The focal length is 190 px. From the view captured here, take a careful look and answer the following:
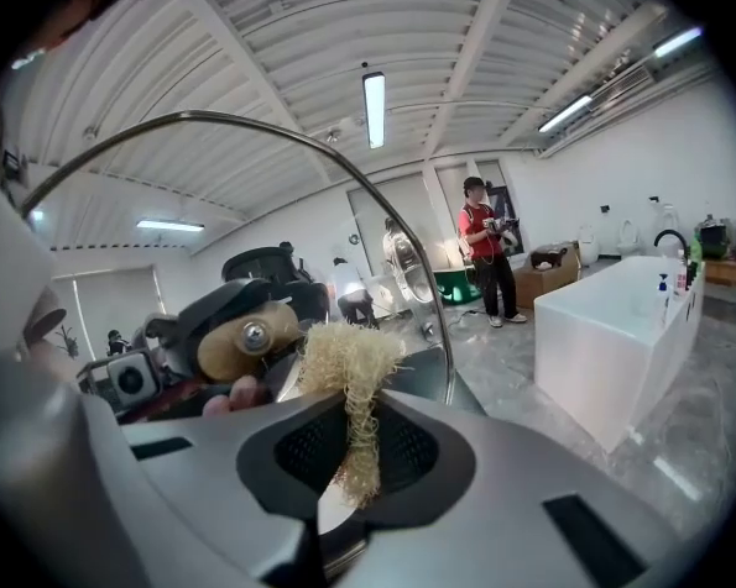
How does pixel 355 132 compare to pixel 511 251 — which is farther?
pixel 511 251

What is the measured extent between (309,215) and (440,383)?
3.61 metres

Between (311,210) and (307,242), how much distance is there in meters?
0.62

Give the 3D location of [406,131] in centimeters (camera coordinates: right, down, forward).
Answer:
(57.9, -245.9, 227.2)

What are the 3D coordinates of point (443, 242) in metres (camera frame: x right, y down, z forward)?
(1.430, -0.978, 3.339)

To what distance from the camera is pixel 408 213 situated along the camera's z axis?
3.29 m

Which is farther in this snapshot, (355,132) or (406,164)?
(406,164)

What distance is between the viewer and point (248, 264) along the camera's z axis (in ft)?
1.88

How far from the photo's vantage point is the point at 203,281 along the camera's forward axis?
11.377 ft

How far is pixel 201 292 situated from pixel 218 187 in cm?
270.5

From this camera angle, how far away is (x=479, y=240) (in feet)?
5.72

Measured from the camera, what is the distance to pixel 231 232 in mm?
3320

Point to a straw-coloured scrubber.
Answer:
(348, 358)

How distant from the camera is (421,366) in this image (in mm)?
415

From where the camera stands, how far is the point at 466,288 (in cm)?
271.9

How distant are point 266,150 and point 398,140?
1.99 m

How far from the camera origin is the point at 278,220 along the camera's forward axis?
330.5 centimetres

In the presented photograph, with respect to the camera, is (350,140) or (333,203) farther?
(333,203)
